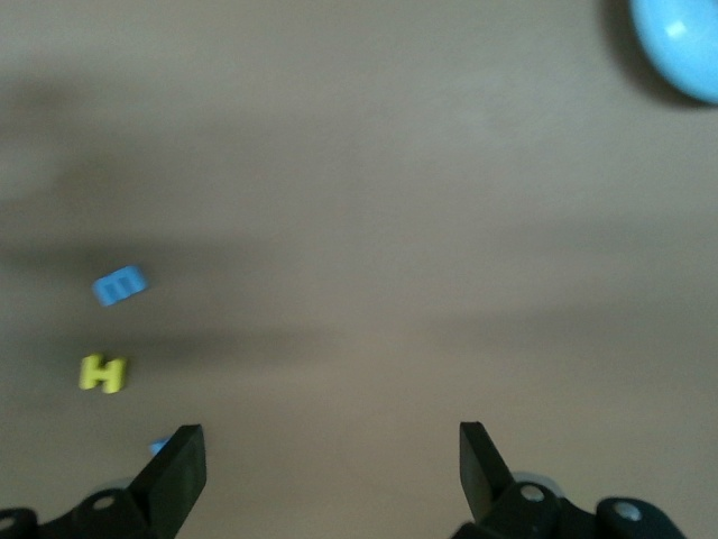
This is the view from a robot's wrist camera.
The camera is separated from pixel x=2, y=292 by 14.5 in.
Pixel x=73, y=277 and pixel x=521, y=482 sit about 15.4 in from each other.
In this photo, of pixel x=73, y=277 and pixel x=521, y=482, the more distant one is pixel x=73, y=277.
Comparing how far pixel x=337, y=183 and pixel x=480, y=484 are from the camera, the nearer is pixel x=480, y=484.
